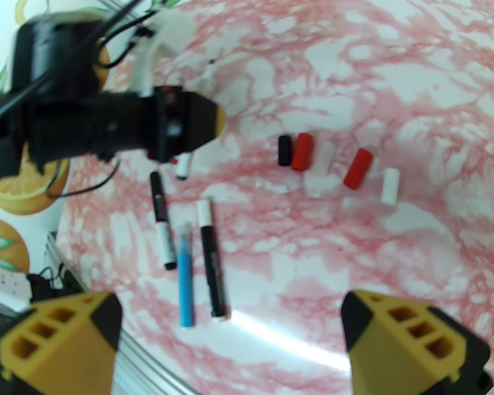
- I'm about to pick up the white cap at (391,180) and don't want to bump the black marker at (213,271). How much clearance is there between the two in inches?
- 7.0 in
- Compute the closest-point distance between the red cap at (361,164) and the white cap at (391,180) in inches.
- 0.7 in
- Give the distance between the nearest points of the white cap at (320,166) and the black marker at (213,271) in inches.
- 4.8 in
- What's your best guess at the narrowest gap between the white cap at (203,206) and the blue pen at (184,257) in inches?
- 1.0 in
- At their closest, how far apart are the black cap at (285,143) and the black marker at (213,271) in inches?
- 3.6 in
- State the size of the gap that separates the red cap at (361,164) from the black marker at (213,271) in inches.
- 5.9 in
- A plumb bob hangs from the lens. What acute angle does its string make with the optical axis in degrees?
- 31 degrees
